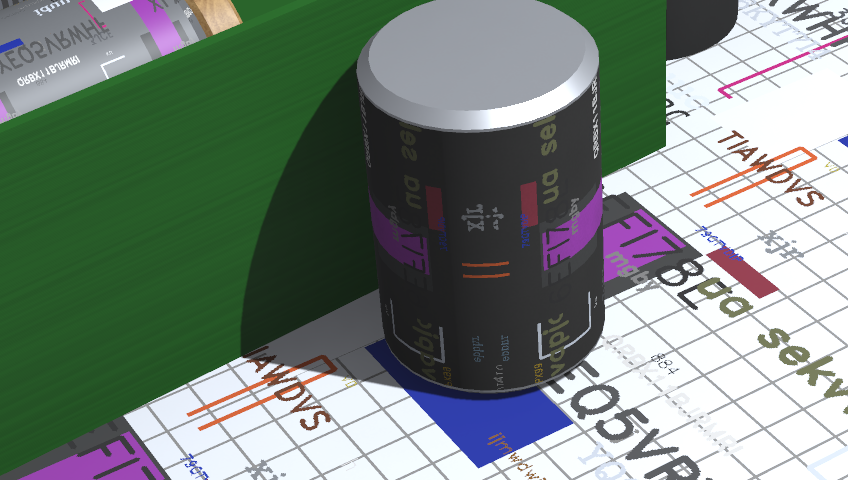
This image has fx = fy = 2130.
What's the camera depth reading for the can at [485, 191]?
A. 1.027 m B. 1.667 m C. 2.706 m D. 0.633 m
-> D
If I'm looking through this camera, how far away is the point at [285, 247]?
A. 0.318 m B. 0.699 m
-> B
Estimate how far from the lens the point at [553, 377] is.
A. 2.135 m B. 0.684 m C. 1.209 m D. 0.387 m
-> B
